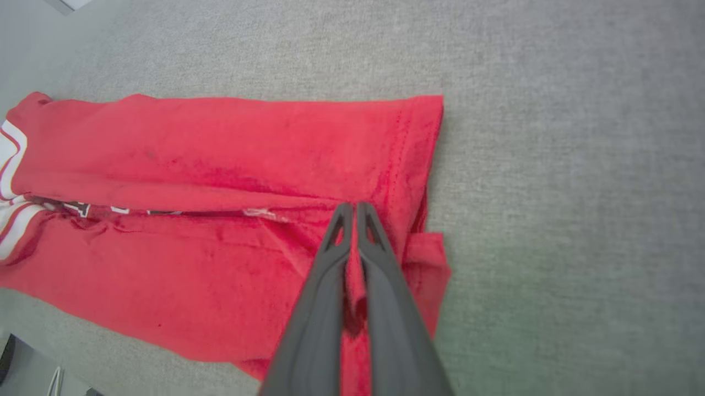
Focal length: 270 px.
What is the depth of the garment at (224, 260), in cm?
15.1
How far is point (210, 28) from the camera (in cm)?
21.4
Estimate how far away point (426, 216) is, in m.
0.118
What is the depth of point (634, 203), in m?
0.098
